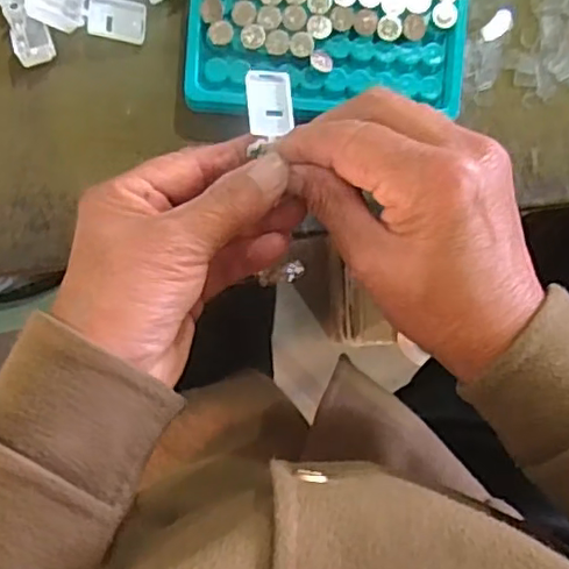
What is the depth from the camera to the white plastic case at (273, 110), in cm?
29.2
